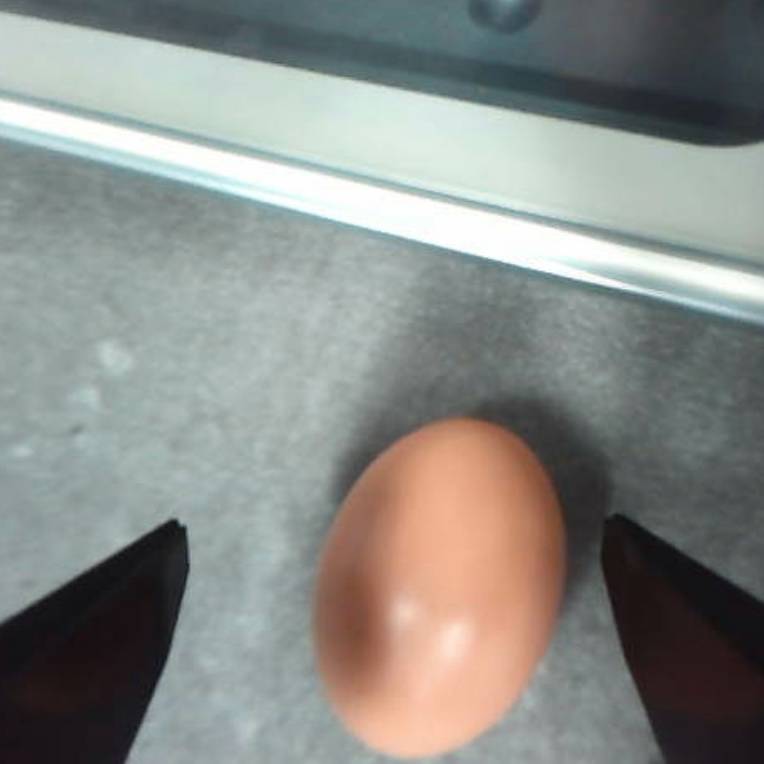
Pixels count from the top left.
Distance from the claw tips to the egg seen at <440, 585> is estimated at 0.4 in.
